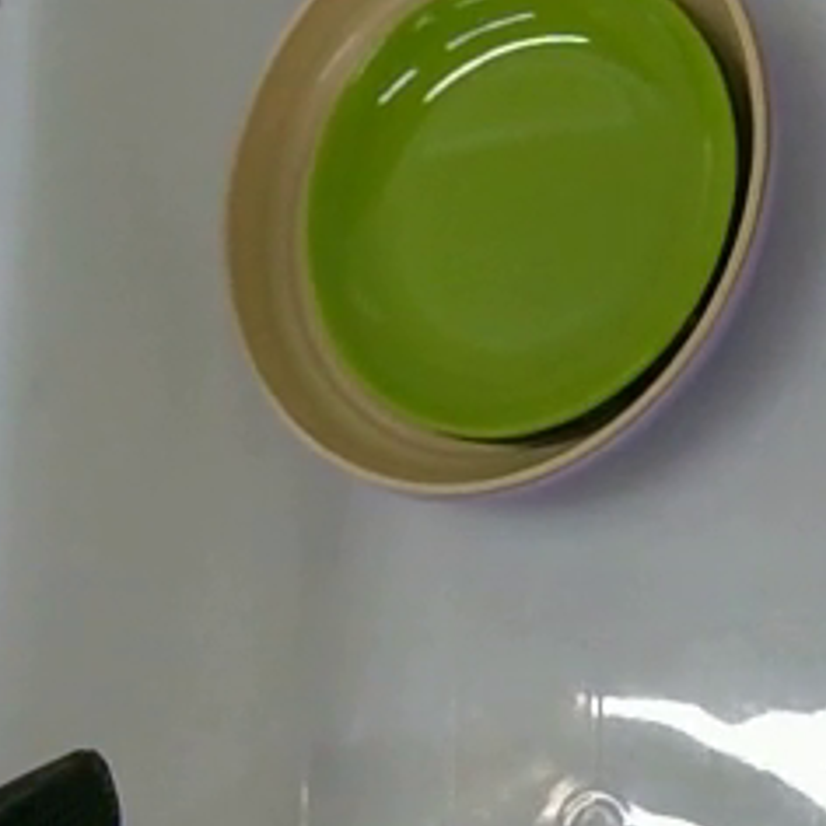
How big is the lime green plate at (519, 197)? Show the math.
Actual size ≈ 14.9 cm
Opposite edges: (352, 368), (691, 29)
Size in pixels = sqrt((691 - 352)^2 + (368 - 29)^2) = 479 px
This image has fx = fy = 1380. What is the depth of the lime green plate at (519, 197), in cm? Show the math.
Distance from the camera = focal length * actual size / size in pixels = 1380 * 14.9 / 479 = 42.9 cm
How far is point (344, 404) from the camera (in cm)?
46.3
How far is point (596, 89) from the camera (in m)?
0.423
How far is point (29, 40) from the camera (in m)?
0.424
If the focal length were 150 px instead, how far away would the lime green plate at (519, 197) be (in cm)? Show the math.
Distance from the camera = focal length * actual size / size in pixels = 150 * 14.9 / 479 = 4.7 cm
